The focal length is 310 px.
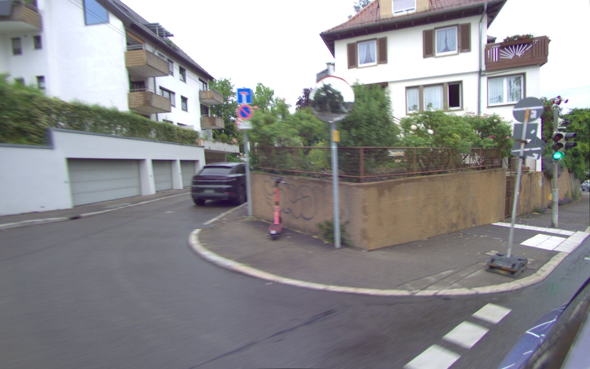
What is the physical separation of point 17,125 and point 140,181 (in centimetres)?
712

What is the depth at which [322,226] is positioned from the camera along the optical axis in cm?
670

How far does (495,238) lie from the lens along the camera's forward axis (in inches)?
301

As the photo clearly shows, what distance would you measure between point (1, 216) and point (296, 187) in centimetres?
965

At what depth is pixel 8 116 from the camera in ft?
33.4

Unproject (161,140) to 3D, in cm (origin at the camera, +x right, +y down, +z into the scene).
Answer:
(-841, -254, 1980)

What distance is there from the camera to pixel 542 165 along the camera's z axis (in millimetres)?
14930

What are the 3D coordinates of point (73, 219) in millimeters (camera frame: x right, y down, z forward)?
(-6910, 1183, 9693)

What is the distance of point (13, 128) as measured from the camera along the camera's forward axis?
1075cm

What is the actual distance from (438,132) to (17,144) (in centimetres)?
1359

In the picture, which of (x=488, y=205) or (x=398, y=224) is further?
(x=488, y=205)

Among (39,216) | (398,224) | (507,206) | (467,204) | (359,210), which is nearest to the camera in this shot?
(359,210)

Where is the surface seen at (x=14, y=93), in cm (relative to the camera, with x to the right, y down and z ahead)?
(-949, -289, 1047)

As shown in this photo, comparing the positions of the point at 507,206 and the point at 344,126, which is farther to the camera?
the point at 507,206

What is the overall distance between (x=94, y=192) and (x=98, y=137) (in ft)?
8.11

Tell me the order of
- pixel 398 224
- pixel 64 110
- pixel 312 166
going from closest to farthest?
pixel 398 224 < pixel 312 166 < pixel 64 110

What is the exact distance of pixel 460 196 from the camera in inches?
330

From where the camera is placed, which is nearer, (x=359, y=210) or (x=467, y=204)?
(x=359, y=210)

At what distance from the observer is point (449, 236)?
301 inches

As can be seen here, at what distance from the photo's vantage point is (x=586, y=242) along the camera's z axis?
782 cm

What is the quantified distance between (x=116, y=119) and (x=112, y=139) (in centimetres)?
121

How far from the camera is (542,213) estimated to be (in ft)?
43.9

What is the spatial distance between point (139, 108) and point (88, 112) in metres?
8.57
